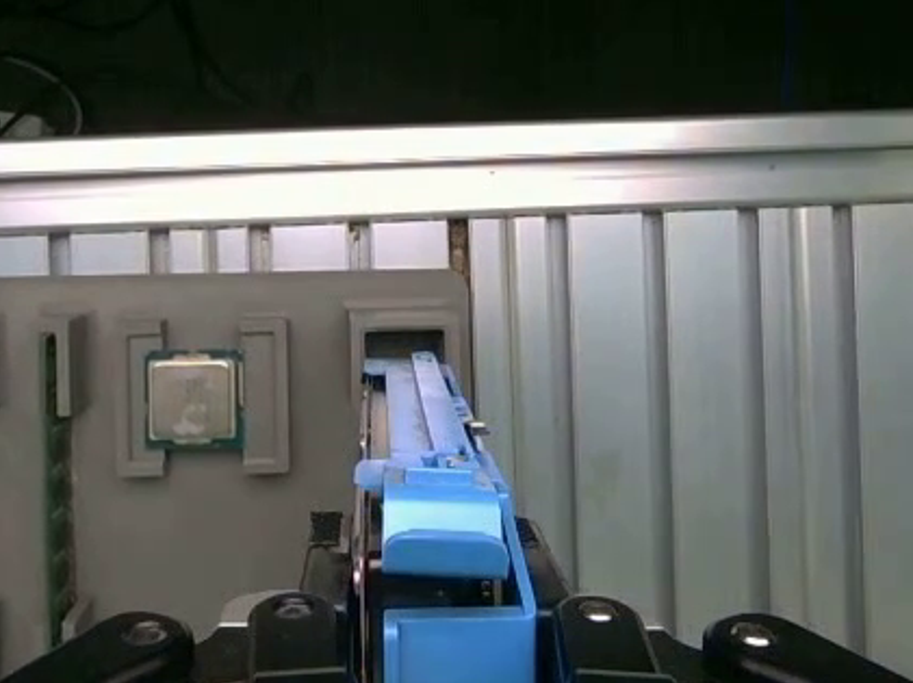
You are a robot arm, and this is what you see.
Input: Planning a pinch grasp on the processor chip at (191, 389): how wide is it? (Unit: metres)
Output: About 0.034 m, judging by the image.
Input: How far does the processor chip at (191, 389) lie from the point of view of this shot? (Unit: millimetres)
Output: Maybe 322 mm.
